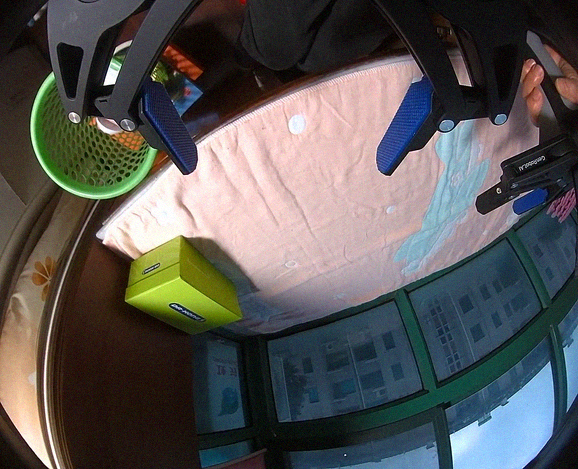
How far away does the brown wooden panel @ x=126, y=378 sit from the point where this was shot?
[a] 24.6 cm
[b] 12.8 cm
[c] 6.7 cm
[a]

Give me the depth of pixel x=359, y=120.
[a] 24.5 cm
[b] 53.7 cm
[a]

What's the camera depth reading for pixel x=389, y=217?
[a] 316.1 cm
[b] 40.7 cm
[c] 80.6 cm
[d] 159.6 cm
[b]

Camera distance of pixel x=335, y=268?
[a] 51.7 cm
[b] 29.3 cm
[a]

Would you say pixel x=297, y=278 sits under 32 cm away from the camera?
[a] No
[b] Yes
[a]

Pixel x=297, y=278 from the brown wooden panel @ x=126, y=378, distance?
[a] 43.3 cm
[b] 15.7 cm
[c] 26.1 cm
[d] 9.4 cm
[a]

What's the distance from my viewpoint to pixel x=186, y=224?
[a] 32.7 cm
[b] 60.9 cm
[a]

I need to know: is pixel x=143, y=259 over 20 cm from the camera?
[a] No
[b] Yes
[b]

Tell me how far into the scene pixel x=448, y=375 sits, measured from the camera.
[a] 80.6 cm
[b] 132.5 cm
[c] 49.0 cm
[c]

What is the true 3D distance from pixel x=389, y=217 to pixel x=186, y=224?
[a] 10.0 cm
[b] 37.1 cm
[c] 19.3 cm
[b]

